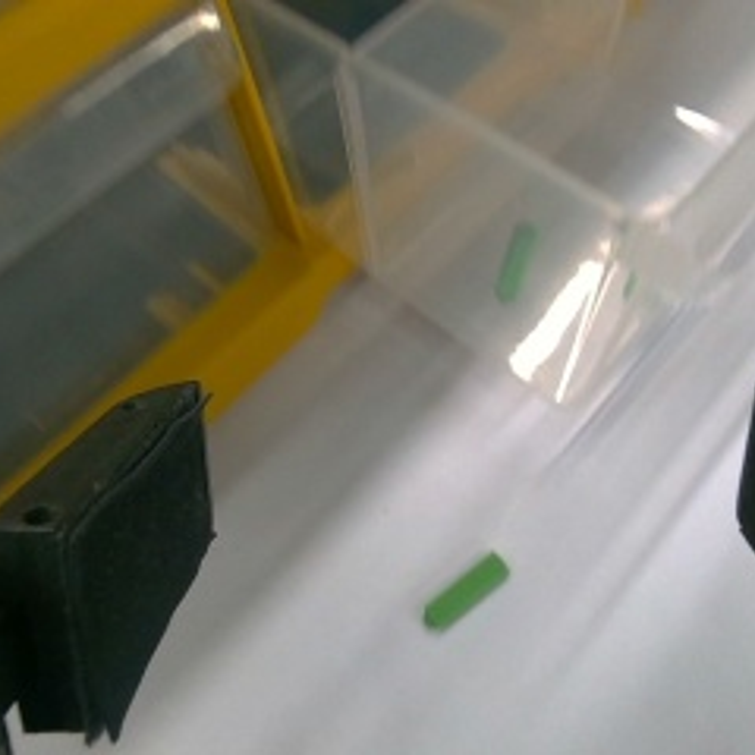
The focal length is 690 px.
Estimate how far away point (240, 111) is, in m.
0.161
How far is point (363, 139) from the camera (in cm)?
14.2
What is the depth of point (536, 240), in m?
0.126
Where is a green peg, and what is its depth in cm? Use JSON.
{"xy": [464, 592], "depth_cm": 17.6}
